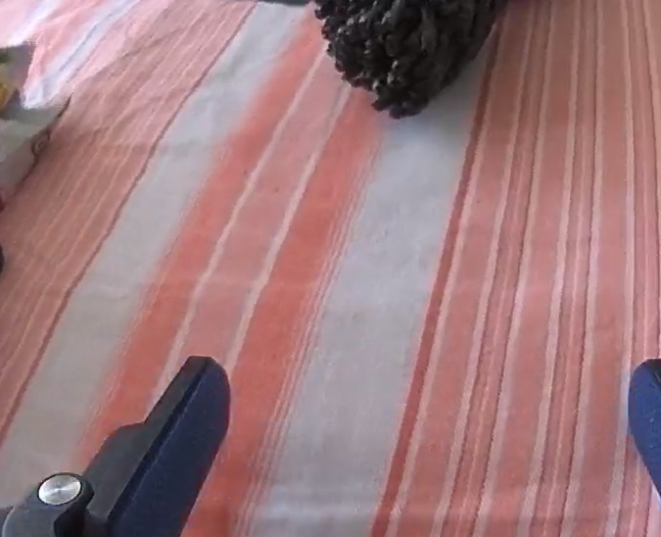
Check whether the distance from the camera to pixel (226, 229) exceeds 30 centimetres.
=> nope
Tell me the distance from the viewpoint to pixel (342, 148). (Unit: centimetres)
=> 17.9 centimetres
Which lies at the greater depth: pixel (197, 100) or pixel (419, 219)?
=> pixel (197, 100)
Who's closer to the camera, pixel (427, 183) or pixel (536, 460)?
=> pixel (536, 460)
Give the depth of pixel (156, 485) relative to the camera. (Unit: centimetres)
=> 8.7 centimetres
What's the length of the vector from pixel (342, 148) to pixel (226, 229) in centimetres?
=> 4.2 centimetres
From pixel (536, 460), how far is pixel (197, 100) in centimetres?
=> 16.9 centimetres
